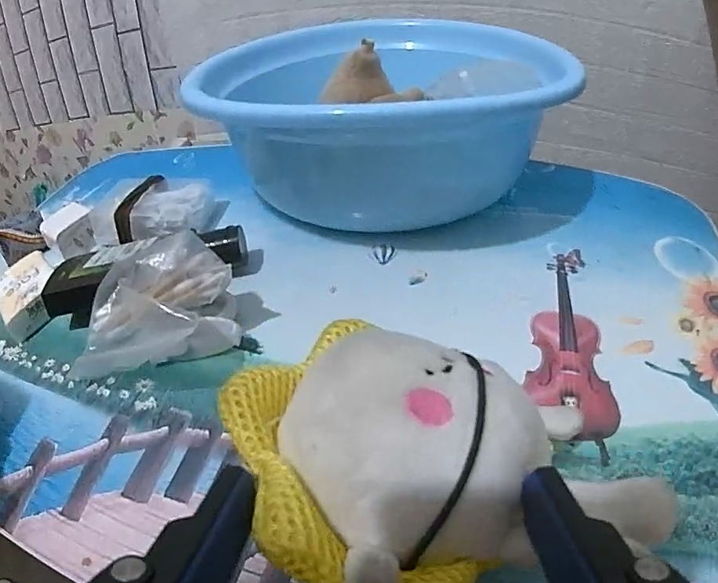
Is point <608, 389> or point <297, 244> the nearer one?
point <608, 389>
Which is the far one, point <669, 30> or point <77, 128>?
point <77, 128>
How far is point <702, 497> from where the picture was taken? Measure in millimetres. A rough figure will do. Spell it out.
one hundred forty-one millimetres
